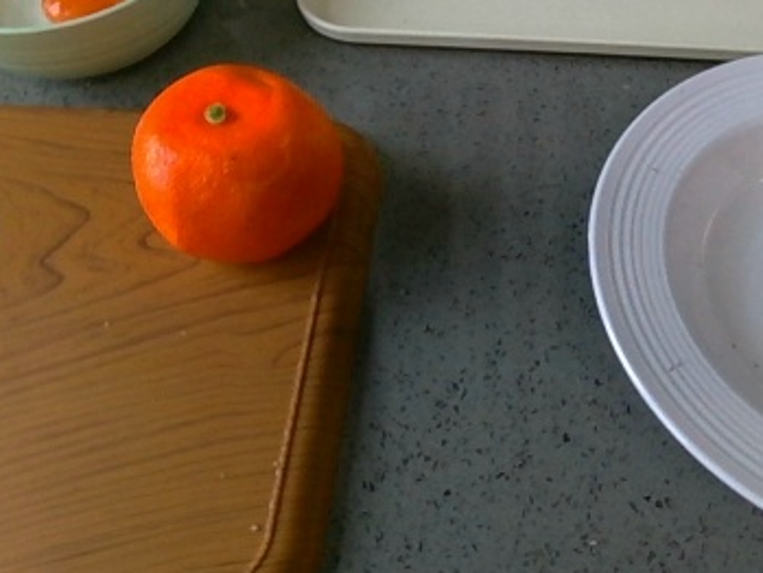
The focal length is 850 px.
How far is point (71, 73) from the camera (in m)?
0.407
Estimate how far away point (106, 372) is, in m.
0.302
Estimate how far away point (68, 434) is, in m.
0.287
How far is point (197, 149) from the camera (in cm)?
29.6
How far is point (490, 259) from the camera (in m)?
0.355
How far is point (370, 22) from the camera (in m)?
0.457
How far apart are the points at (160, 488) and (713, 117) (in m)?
0.252
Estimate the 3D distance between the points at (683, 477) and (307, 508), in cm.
13.0
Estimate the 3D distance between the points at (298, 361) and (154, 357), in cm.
5.1
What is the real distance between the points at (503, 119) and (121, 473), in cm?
21.6
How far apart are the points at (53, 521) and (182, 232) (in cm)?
10.1
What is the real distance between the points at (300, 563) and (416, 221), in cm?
14.3
